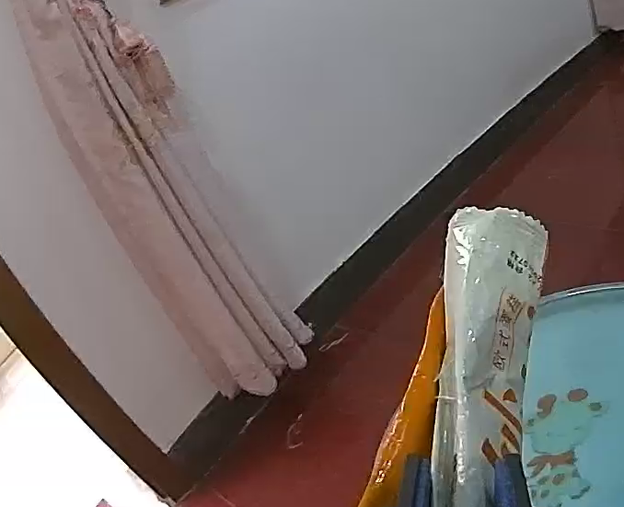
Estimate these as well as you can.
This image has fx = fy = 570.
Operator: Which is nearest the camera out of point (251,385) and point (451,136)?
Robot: point (251,385)
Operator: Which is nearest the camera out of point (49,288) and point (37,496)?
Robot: point (49,288)
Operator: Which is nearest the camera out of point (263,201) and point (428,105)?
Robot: point (263,201)
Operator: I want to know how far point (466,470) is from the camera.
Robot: approximately 0.11 m
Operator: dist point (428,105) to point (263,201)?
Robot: approximately 0.62 m
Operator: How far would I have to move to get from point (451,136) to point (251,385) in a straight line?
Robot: approximately 0.98 m
